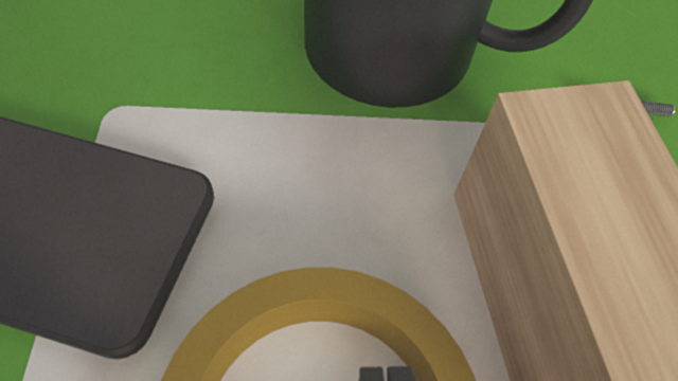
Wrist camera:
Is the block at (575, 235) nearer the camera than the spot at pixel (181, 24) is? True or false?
true
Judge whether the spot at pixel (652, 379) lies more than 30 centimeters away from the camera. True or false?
false
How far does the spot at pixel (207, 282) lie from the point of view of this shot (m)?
0.206 meters
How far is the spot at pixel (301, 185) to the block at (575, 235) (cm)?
11.4 centimeters
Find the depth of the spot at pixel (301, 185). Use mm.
230 millimeters
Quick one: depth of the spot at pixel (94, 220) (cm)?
20.8 centimeters
